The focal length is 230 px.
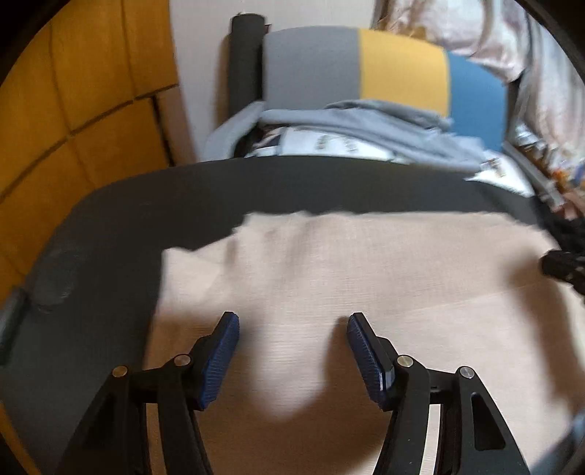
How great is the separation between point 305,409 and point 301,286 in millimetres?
73

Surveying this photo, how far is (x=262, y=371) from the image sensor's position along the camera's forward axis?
0.109 m

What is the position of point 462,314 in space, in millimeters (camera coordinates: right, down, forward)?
(114, 40, 114)

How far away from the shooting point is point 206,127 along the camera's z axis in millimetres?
1088

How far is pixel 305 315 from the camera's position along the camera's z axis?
12.6 centimetres

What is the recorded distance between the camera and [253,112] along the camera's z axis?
2.099 feet

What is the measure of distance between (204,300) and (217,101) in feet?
4.108

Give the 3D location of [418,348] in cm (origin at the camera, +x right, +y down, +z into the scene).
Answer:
(7.3, 5.4, 10.6)

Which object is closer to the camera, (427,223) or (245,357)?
(245,357)

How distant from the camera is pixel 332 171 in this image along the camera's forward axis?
300 mm

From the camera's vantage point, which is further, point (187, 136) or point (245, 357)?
point (187, 136)

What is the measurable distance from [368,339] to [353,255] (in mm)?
70

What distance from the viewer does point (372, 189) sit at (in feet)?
0.878

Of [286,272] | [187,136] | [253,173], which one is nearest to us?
[286,272]

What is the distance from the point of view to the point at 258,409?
3.82 inches

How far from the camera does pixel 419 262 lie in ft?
0.463

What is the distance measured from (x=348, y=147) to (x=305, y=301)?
564 millimetres
